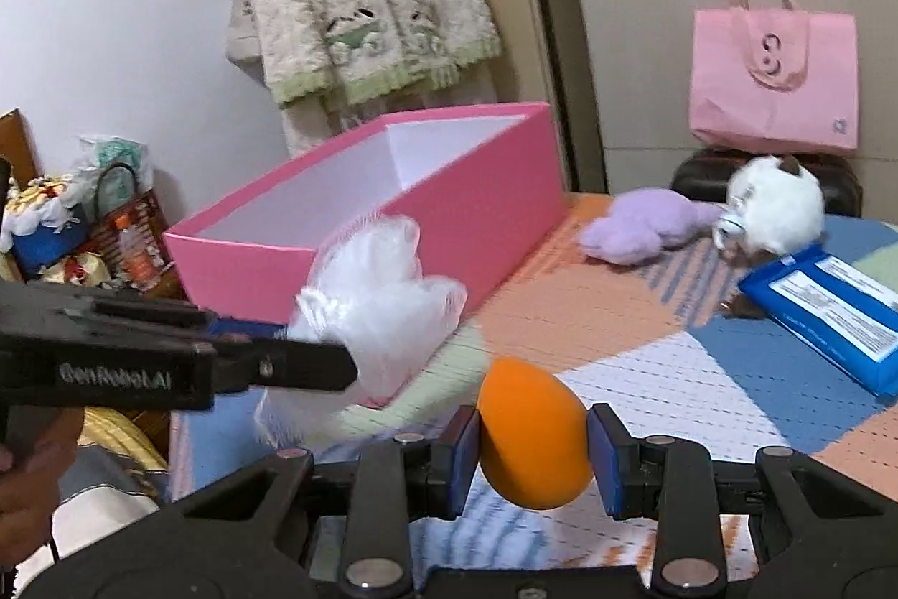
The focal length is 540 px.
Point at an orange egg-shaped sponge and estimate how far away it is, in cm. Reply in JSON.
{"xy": [533, 443], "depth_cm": 13.6}
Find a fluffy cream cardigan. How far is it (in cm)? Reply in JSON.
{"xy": [370, 2], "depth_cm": 94.0}
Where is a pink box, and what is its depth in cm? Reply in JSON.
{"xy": [477, 177], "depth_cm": 36.8}
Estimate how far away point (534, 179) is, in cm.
44.2
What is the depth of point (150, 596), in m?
0.04
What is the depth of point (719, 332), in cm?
31.9
